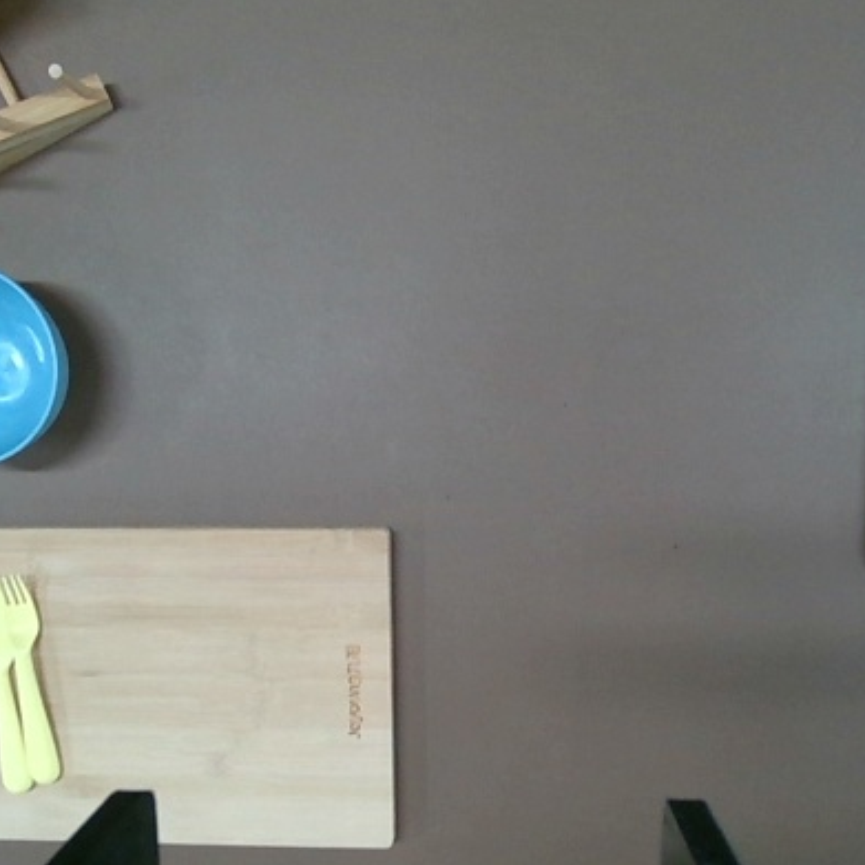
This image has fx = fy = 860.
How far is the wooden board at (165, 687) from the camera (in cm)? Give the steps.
True size ~ 23.6 cm
Edge pixels: (165, 529), (165, 841)
Apparent size = 841 - 529 = 312 px
Depth = focal length * true size / apparent size = 860 * 23.6 / 312 = 65.1 cm
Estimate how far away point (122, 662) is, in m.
0.625
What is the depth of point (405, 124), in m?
0.590
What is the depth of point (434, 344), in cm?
60.7
